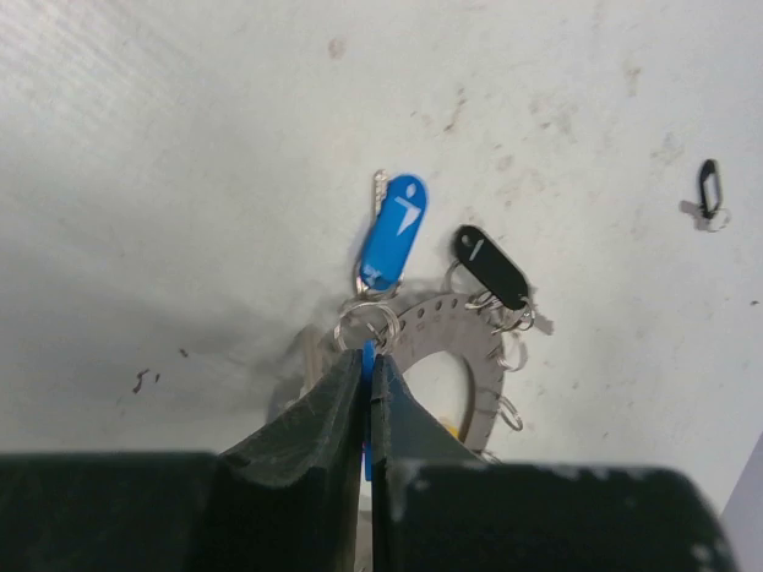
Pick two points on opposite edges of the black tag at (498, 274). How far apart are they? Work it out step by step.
True span: about 4.9 cm
Opposite edges: (457, 232), (527, 303)
Span in the image = sqrt((527 - 457)^2 + (303 - 232)^2) = 100 px
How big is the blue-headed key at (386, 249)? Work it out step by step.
True span: about 5.0 cm
Opposite edges: (371, 292), (414, 176)
Span in the image = sqrt((414 - 371)^2 + (292 - 176)^2) = 124 px
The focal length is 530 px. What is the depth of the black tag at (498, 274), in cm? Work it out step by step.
Depth = focal length * true span / span in the image = 530 * 4.9 / 100 = 26.0 cm
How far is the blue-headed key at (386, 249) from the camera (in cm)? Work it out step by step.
Depth = focal length * true span / span in the image = 530 * 5.0 / 124 = 21.4 cm
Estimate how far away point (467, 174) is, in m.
0.235
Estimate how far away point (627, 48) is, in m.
0.277
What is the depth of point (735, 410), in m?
0.574
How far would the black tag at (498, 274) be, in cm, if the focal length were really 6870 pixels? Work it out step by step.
Depth = focal length * true span / span in the image = 6870 * 4.9 / 100 = 336.6 cm
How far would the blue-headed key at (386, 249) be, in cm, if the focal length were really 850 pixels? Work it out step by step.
Depth = focal length * true span / span in the image = 850 * 5.0 / 124 = 34.3 cm
